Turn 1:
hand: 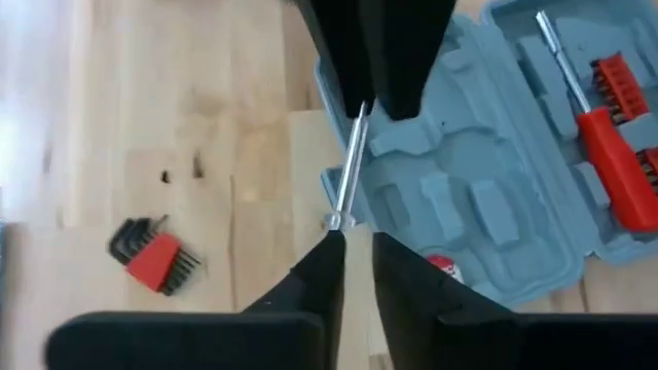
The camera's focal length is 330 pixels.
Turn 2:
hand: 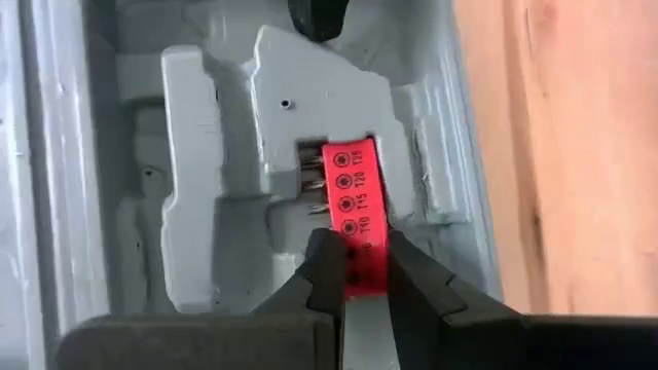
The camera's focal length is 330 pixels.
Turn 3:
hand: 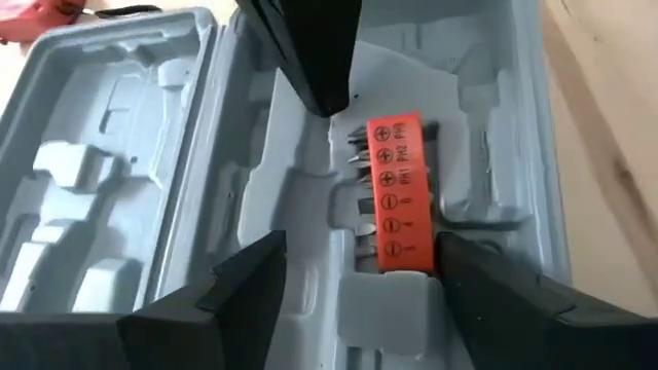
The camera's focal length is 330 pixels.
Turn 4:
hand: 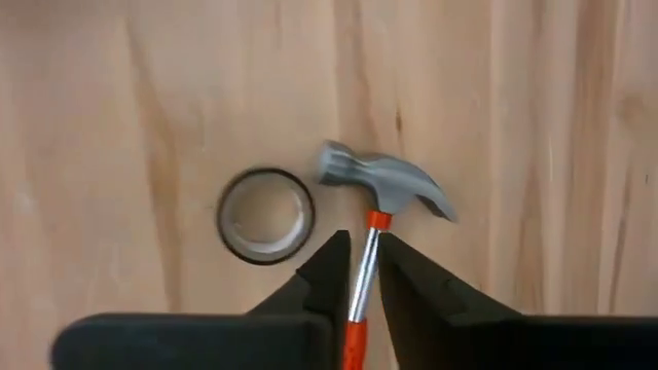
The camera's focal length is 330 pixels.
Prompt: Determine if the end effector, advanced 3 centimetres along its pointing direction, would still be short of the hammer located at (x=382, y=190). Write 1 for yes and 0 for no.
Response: 1

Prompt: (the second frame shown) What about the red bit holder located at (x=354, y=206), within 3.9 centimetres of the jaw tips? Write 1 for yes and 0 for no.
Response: 1

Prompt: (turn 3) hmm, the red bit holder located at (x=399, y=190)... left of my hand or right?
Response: right

